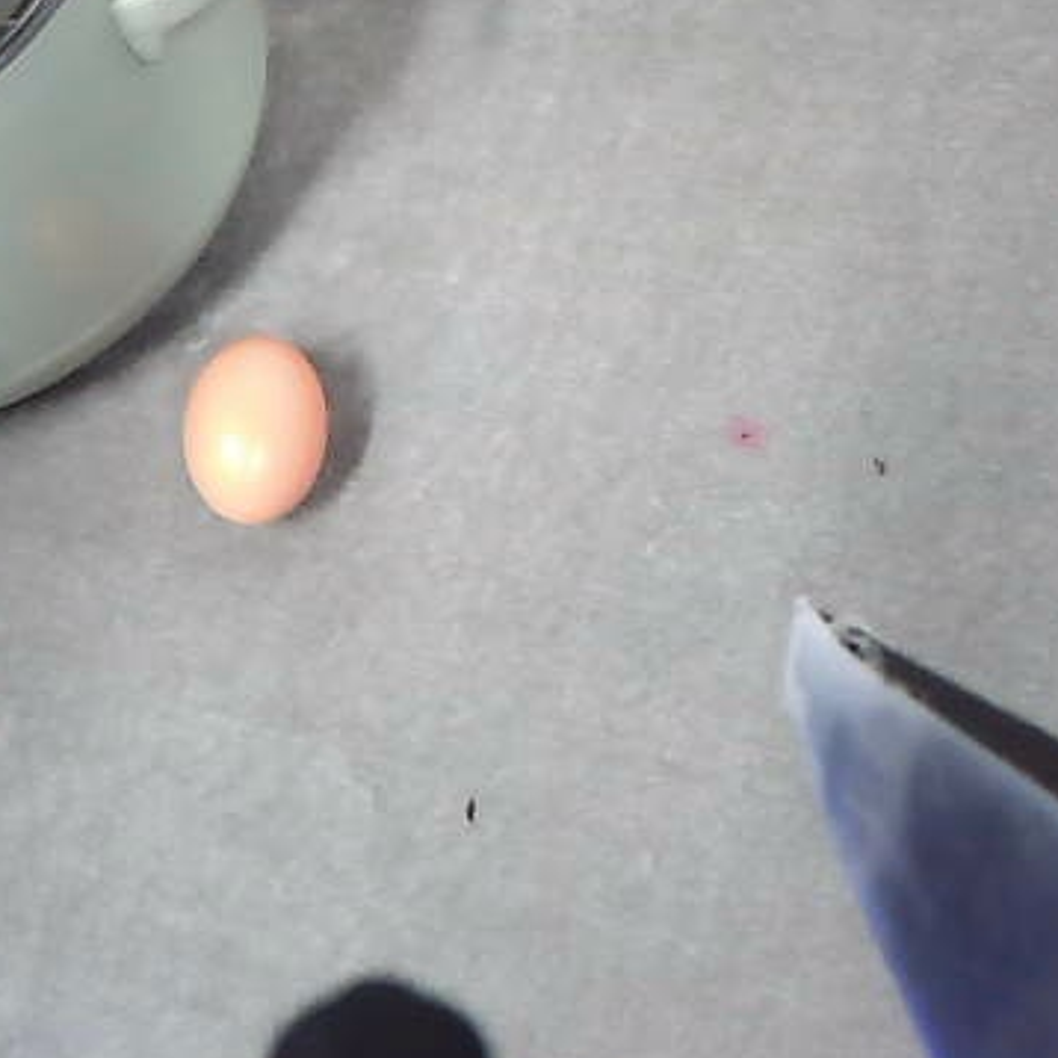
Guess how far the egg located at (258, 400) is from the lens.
It's 15.2 in away.

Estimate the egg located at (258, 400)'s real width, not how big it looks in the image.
The egg located at (258, 400): about 1.6 in.

